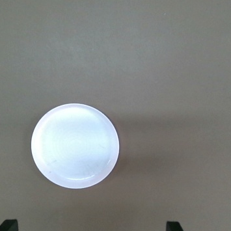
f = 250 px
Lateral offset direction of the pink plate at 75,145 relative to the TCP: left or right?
Left!
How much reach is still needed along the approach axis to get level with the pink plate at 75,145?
About 0.382 meters, forward only.
